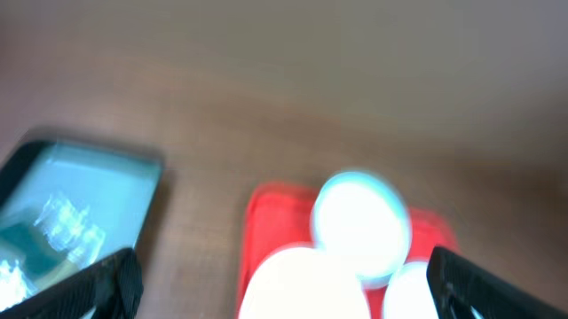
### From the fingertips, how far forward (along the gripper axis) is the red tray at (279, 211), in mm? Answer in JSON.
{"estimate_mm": 325}

